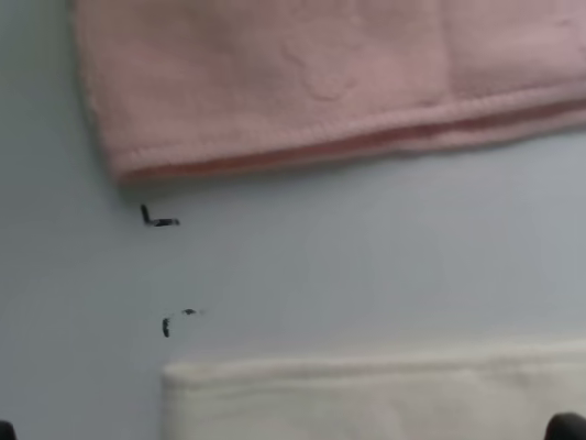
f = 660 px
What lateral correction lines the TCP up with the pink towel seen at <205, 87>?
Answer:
20 mm left
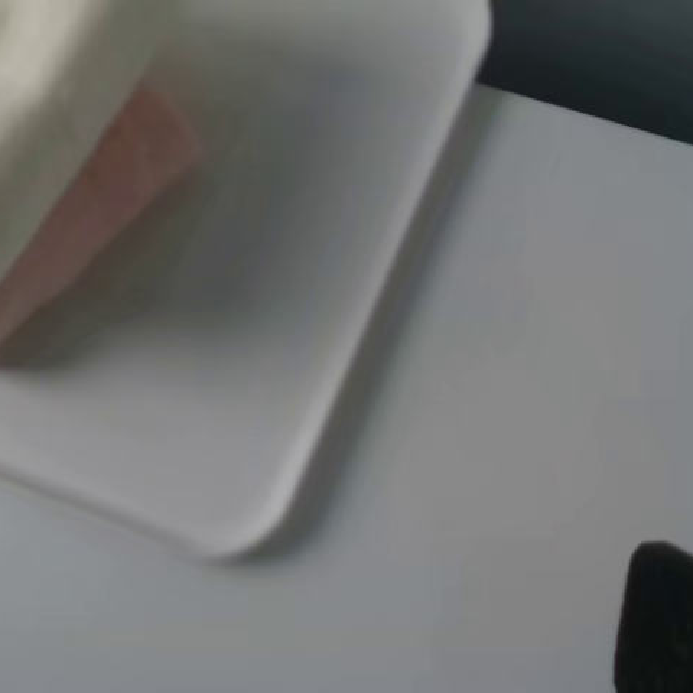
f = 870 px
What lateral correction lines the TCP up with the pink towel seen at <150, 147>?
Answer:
38 mm left
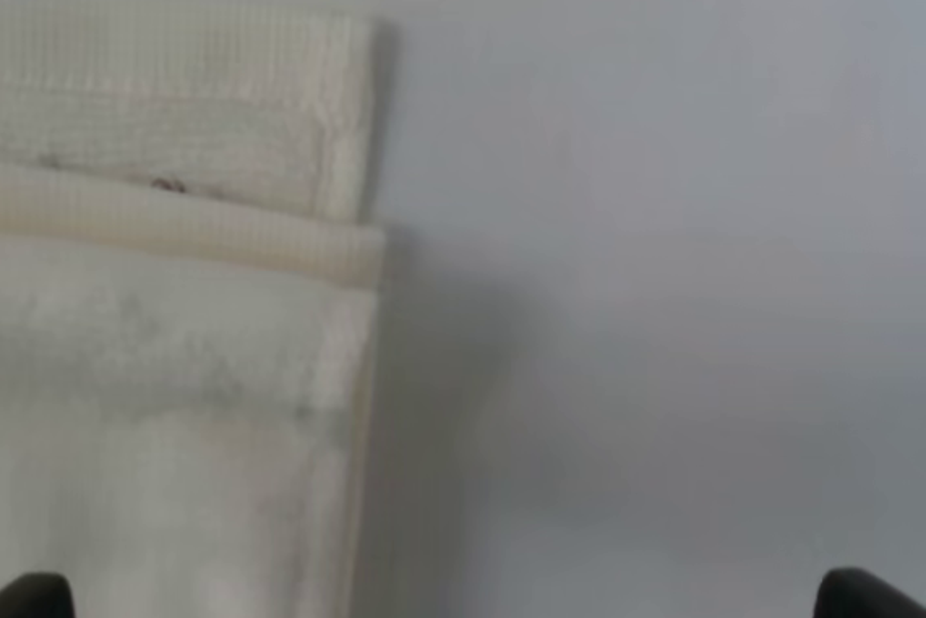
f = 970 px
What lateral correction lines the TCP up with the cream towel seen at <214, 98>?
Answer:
34 mm left
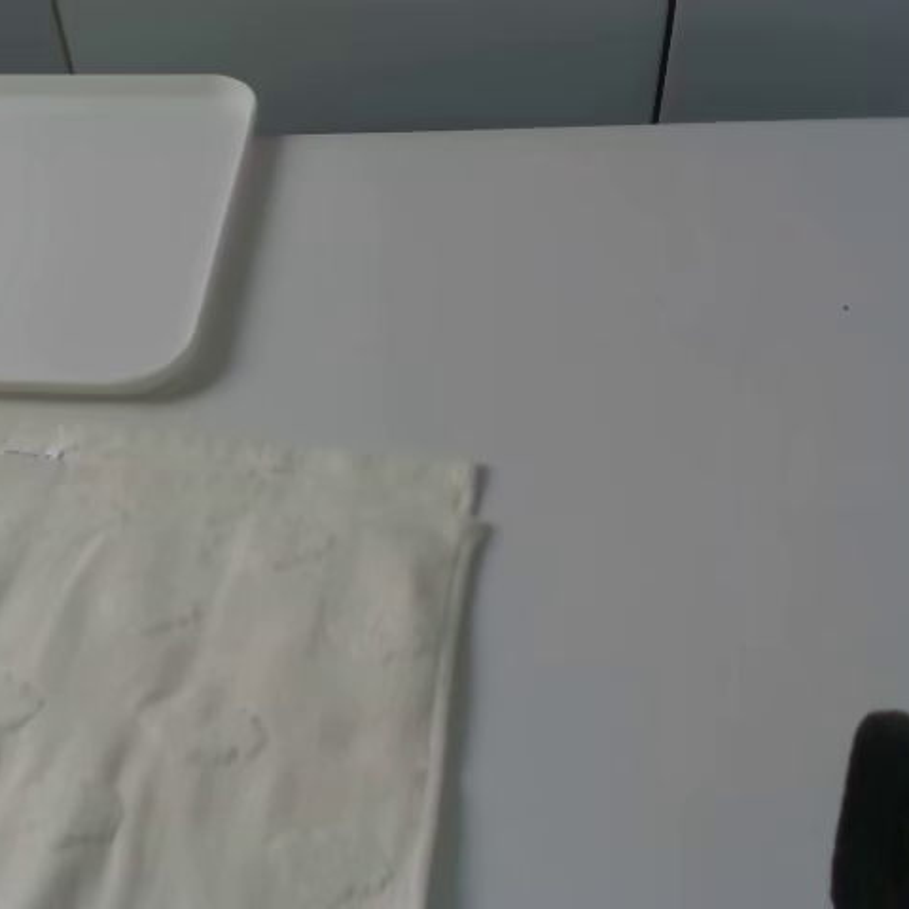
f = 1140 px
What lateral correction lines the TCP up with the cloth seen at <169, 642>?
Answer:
70 mm left
